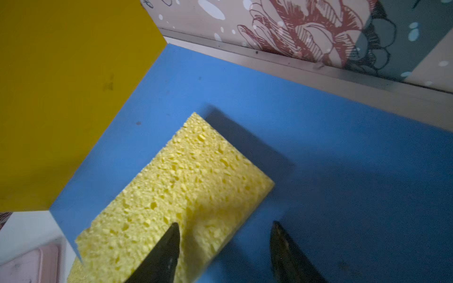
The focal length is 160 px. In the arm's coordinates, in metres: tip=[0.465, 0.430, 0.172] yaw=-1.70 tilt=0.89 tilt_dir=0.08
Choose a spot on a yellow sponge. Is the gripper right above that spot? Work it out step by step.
Yellow sponge: pixel (171, 186)
Where the gripper would land: (224, 230)
Gap right in the picture ≈ -0.038 m
Gap up in the picture ≈ 0.025 m
Picture right, in the arm's axes = (cos(yaw), sin(yaw)) = (cos(-1.70), sin(-1.70)) = (-0.129, -0.992)
Picture up, in the arm's axes = (-sin(yaw), cos(yaw)) = (0.992, -0.129)
Move = gap right × picture right + gap up × picture up = -0.038 × (-0.129, -0.992) + 0.025 × (0.992, -0.129) = (0.030, 0.034) m
Goal = tip + move = (0.465, 0.430) + (0.030, 0.034) = (0.495, 0.464) m
Length of the move = √(0.030² + 0.034²) = 0.045 m
Lined up (within 0.02 m)? 0.045 ≥ 0.02, so no
